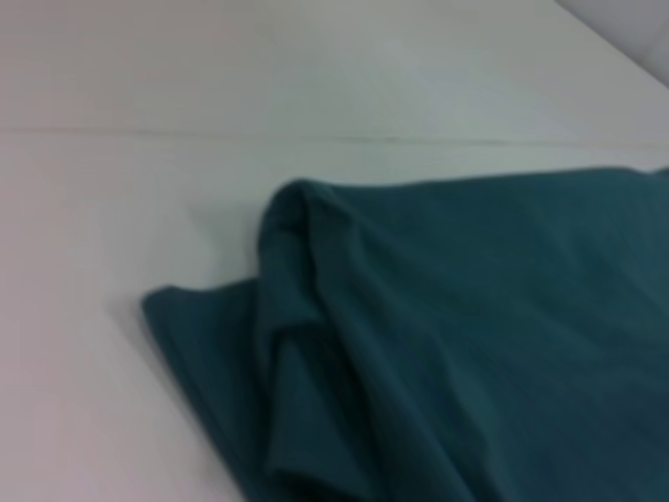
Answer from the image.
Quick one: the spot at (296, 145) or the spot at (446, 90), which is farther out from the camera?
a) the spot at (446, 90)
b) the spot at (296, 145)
a
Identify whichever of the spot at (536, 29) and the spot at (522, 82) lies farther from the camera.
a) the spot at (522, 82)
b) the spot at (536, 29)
b
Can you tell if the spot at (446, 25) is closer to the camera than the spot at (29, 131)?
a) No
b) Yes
a
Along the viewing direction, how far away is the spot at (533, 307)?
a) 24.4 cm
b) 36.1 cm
b
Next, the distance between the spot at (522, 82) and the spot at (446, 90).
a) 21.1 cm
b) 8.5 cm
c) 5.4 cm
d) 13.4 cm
d
